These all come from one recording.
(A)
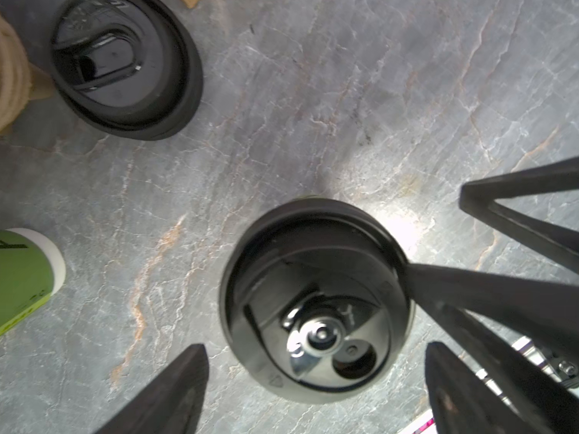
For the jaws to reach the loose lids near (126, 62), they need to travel 11.5cm to the left, 9.4cm up and 12.5cm forward.
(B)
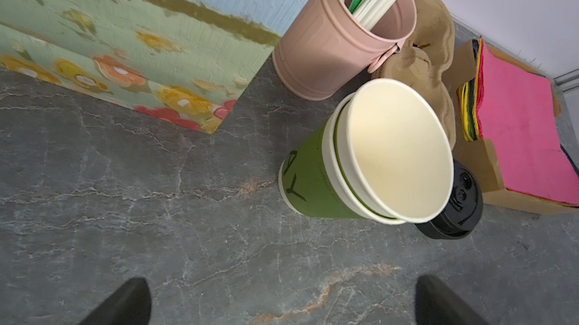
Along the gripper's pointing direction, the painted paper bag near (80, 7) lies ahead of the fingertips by 9.3cm.
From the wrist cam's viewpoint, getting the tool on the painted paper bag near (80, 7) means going up.
